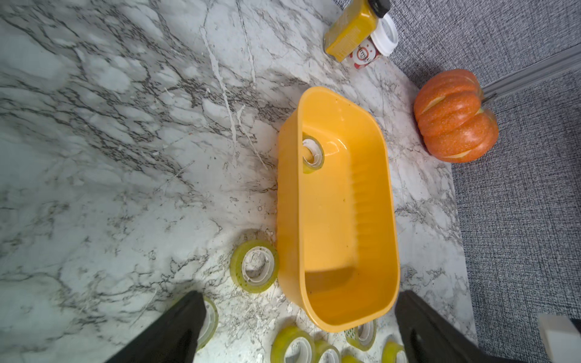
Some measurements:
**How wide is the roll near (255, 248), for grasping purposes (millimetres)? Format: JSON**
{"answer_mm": 48}

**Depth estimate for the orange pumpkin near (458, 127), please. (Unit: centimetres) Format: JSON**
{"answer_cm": 44.2}

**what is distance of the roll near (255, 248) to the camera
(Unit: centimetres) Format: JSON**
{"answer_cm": 20.3}

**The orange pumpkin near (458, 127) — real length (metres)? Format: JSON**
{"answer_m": 0.203}

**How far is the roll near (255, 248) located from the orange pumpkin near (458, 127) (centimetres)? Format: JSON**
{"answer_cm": 49.3}

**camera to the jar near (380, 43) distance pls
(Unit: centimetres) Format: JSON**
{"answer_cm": 33.8}

